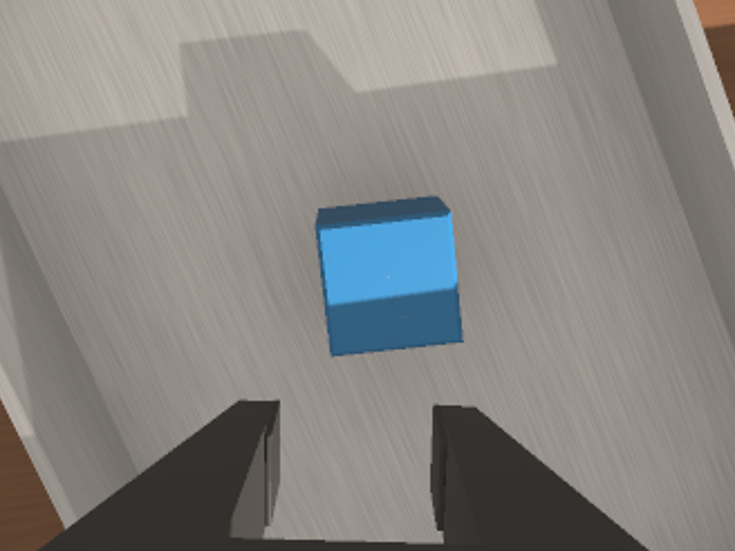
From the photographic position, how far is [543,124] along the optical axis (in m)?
0.258

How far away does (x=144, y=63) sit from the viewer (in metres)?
0.251

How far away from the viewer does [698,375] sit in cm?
27.5

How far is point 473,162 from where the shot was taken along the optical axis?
0.260 metres

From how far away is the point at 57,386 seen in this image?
24.4 cm

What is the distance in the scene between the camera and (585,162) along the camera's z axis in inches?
10.25

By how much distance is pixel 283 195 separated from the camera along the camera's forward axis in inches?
10.24
